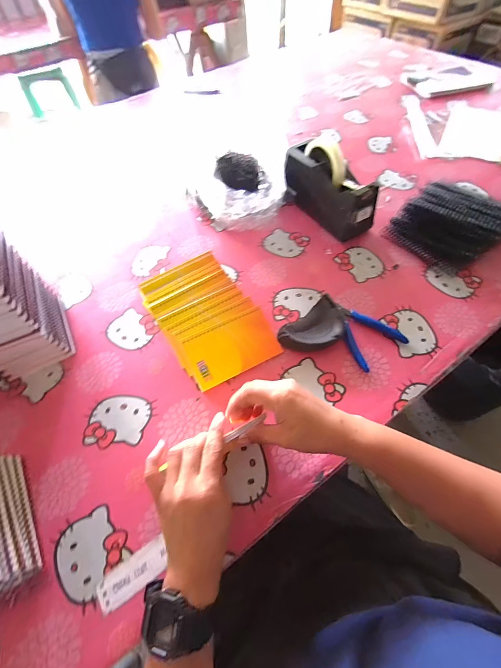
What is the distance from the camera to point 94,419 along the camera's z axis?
0.40m

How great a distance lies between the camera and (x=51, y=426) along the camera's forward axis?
404 mm

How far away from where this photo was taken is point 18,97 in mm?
1980

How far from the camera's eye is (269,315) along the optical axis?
1.550 feet

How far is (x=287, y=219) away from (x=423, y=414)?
1040mm

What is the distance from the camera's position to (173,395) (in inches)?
16.26

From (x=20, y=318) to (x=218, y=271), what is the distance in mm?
272

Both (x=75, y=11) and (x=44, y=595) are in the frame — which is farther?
(x=75, y=11)

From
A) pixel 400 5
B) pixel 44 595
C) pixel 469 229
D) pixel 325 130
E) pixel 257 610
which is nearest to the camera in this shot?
pixel 44 595

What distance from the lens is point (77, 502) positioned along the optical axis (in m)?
0.35

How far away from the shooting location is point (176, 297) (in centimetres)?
44.5

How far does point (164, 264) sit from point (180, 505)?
41.9 cm

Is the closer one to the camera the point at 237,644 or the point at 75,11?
the point at 237,644

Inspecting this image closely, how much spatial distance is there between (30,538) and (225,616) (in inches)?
9.43

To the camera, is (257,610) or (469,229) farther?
(469,229)

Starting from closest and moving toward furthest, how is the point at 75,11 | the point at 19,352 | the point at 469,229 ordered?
the point at 19,352, the point at 469,229, the point at 75,11

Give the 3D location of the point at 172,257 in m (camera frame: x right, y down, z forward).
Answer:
(-0.150, -0.147, 0.560)

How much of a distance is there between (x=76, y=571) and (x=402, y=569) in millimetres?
376

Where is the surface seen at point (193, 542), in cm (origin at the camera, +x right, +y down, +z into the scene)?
(-5.0, 18.3, 25.6)

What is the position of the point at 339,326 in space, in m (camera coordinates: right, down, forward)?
(0.132, -0.011, 0.432)

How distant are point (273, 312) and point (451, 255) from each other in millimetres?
325

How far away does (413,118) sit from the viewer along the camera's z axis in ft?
2.55

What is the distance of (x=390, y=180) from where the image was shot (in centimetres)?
64.7
